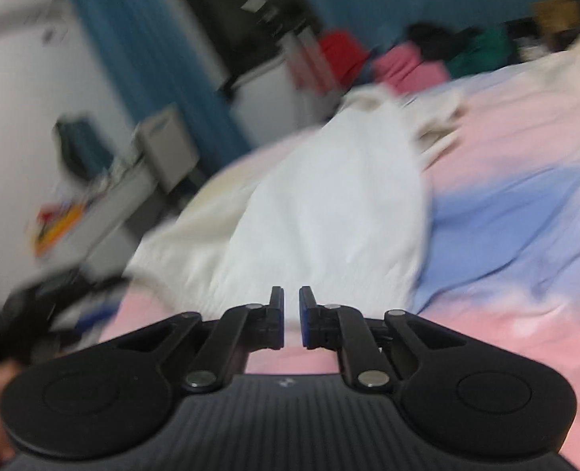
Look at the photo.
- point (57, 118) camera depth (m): 1.3
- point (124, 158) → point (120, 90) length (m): 0.6
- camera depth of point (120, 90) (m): 1.7
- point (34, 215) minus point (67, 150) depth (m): -0.2
